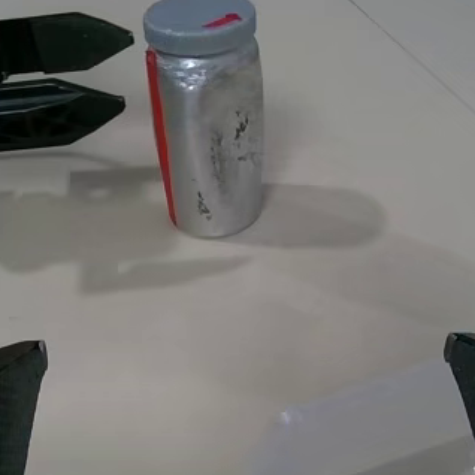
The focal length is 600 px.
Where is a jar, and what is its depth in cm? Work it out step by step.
Location: (206, 126)
Edge pixels: (153, 120), (263, 108)
Apparent size = sqrt((263 - 153)**2 + (120 - 108)**2) = 111 px
Real size ~ 5.5 cm
Depth = focal length * real size / apparent size = 600 * 5.5 / 111 = 29.7 cm
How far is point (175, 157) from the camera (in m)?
0.30
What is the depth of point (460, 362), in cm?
10.1
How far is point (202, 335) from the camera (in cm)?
28.9
